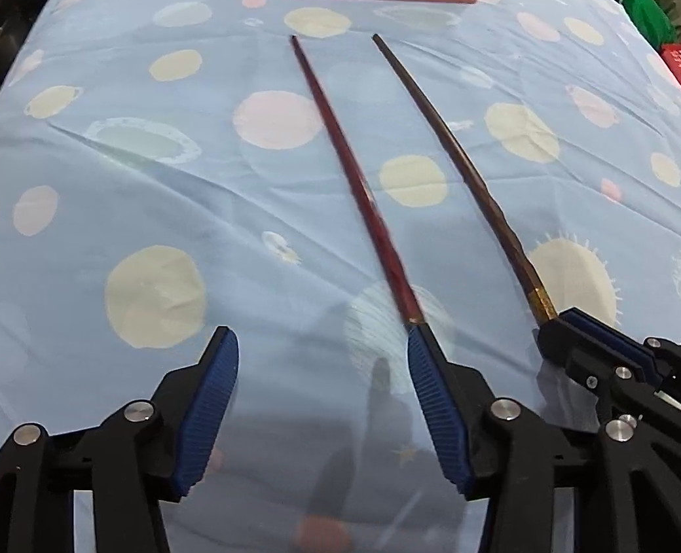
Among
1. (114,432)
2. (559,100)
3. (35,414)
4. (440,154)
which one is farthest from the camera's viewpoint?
(559,100)

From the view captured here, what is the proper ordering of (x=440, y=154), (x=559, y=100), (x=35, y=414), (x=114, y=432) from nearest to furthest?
1. (x=114, y=432)
2. (x=35, y=414)
3. (x=440, y=154)
4. (x=559, y=100)

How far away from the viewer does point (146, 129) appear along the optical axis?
193 millimetres

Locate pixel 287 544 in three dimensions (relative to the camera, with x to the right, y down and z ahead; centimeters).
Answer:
(-1.8, 10.2, 12.6)

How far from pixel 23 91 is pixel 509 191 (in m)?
0.329

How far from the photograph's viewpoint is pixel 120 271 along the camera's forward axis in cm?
16.0

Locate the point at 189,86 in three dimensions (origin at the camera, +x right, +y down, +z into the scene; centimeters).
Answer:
(-9.0, -11.2, 20.9)

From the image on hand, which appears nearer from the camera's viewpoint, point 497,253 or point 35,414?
point 35,414

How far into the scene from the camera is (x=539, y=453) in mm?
68

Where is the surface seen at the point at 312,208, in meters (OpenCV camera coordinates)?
(-0.013, -0.031, 0.184)

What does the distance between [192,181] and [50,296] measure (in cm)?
9.0

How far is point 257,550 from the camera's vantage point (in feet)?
0.405

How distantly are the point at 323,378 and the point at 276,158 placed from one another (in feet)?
0.359

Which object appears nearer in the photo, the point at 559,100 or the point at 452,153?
the point at 452,153

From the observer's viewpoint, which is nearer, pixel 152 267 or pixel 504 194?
pixel 152 267

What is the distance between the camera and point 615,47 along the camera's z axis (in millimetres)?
314

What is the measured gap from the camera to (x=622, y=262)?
19.6 cm

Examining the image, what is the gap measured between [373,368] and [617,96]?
31.8cm

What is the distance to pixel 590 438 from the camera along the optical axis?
0.245 feet

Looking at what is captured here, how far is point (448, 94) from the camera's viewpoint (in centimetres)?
23.1

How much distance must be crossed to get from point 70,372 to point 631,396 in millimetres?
210

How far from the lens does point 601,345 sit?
0.449ft

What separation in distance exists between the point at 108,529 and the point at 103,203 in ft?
0.546
